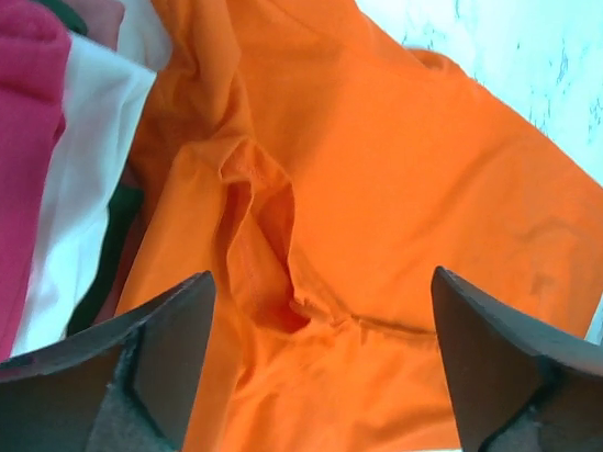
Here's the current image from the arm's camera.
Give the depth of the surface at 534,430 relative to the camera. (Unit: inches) Maybe 2.9 inches.
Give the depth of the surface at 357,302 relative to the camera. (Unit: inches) Maybe 12.4 inches.
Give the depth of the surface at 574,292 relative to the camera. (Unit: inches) Maybe 18.5 inches.
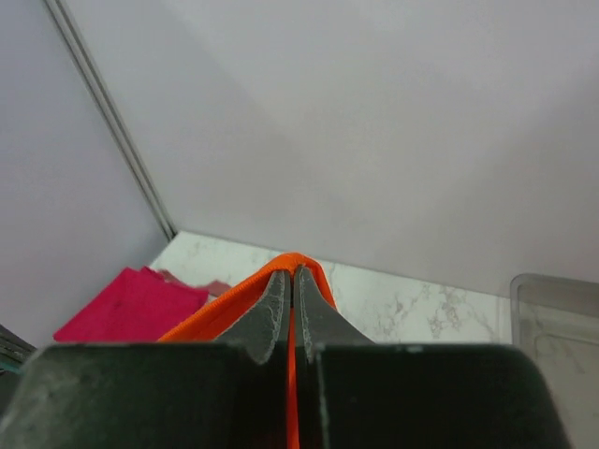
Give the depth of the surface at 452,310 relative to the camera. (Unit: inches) Maybe 29.6 inches.
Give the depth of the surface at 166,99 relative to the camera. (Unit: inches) Maybe 30.0 inches.
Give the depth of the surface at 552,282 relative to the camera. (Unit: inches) Maybe 26.2 inches.
